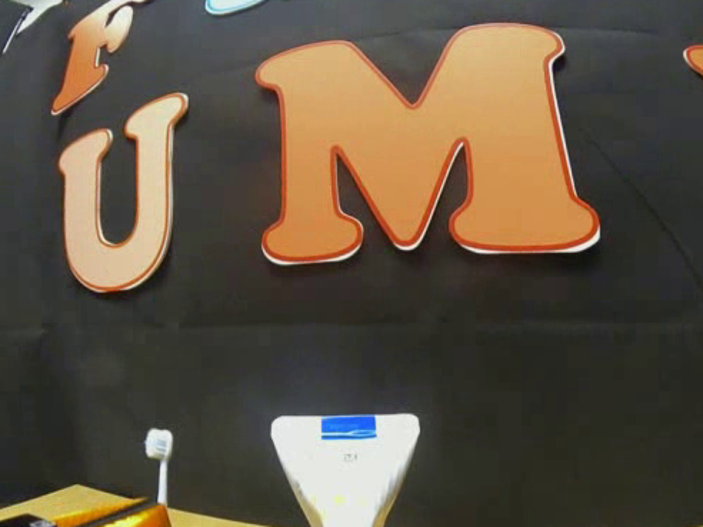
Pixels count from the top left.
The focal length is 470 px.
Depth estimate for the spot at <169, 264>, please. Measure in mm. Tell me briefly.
Around 572 millimeters.

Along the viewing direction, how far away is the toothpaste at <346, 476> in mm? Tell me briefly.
Somewhere near 129 millimeters.

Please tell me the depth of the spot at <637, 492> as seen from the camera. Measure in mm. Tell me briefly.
Its depth is about 367 millimeters.

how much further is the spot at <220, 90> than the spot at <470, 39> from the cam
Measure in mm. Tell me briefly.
The spot at <220, 90> sits 112 millimeters further back.

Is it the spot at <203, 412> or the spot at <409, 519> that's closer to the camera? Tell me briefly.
The spot at <409, 519>.

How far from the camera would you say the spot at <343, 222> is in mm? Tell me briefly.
Maybe 484 millimeters.

